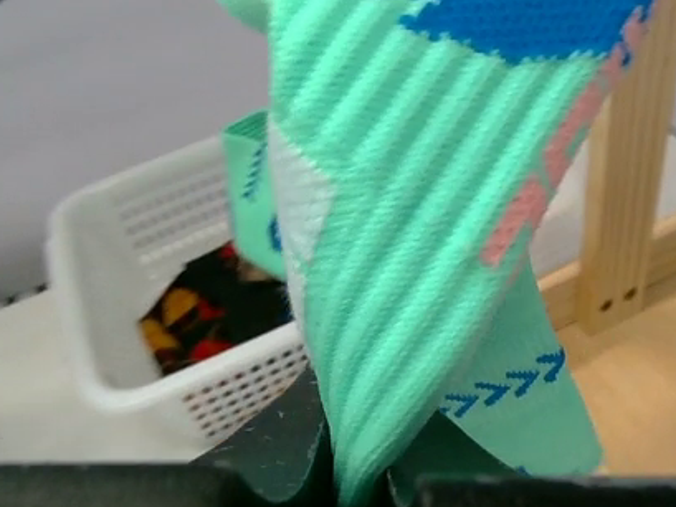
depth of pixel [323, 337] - 79 mm.
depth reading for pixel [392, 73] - 71 mm.
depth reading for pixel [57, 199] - 669 mm.
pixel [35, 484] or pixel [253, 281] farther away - Pixel [253, 281].
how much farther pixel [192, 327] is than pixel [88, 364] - 130 mm.
